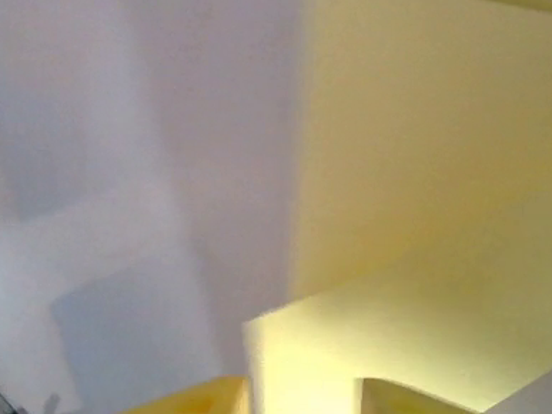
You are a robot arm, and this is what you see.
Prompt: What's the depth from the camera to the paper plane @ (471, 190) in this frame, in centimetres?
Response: 9.6

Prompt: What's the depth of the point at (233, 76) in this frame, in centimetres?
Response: 13.1

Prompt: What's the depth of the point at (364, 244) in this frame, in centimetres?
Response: 12.0

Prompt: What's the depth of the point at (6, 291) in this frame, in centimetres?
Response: 38.0

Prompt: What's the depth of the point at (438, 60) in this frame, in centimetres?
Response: 9.2

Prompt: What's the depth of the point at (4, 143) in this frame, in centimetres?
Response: 26.7

